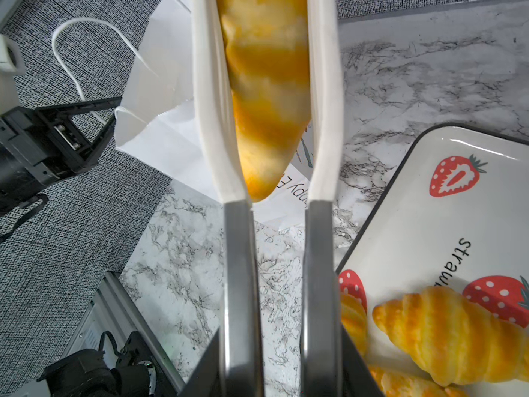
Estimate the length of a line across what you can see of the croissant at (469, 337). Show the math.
Actual span ~ 7.6 cm
Opposite edges: (443, 386), (485, 309)
Span in the image = sqrt((485 - 443)**2 + (386 - 309)**2) = 88 px
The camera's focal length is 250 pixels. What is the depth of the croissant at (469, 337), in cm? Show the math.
Distance from the camera = focal length * actual span / span in the image = 250 * 7.6 / 88 = 21.6 cm
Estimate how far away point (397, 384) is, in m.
0.241
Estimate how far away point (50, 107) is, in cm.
25.6
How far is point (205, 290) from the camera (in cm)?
46.3
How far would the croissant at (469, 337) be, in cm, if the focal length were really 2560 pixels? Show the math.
Distance from the camera = focal length * actual span / span in the image = 2560 * 7.6 / 88 = 221.1 cm
